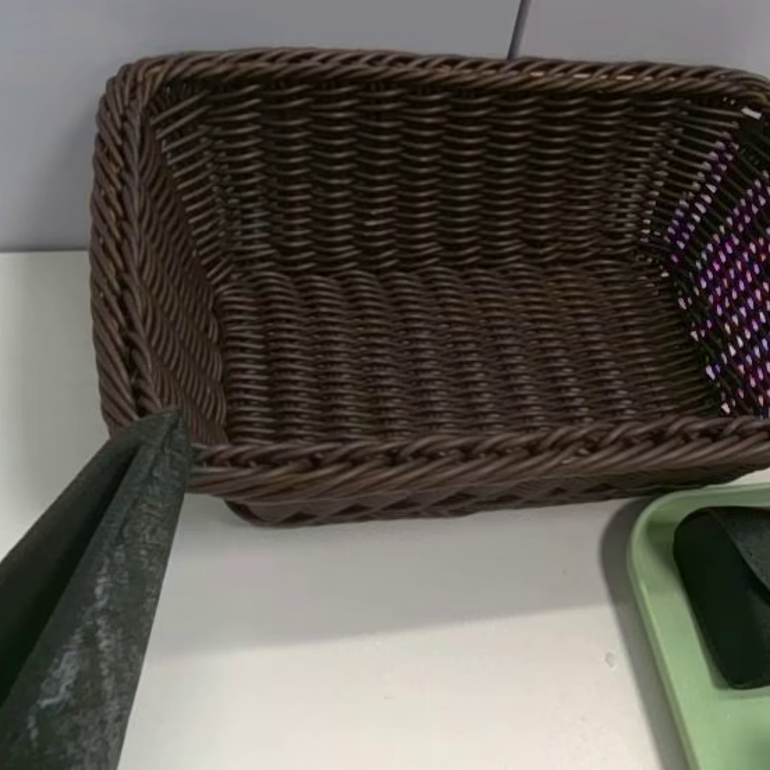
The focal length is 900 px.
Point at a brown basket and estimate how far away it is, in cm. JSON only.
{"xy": [490, 281], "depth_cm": 44.4}
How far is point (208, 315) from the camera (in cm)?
39.4
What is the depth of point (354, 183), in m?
0.401
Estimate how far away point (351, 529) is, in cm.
37.0
